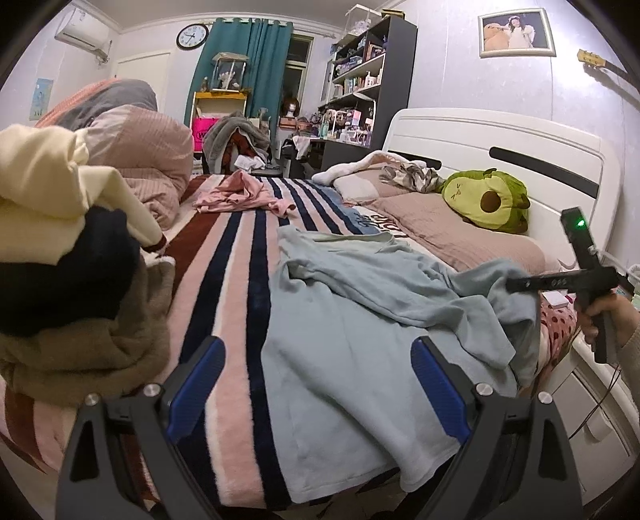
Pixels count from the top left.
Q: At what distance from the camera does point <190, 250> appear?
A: The depth is 426 millimetres.
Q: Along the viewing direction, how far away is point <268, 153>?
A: Around 2135 millimetres.
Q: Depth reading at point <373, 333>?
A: 294 millimetres, roughly.
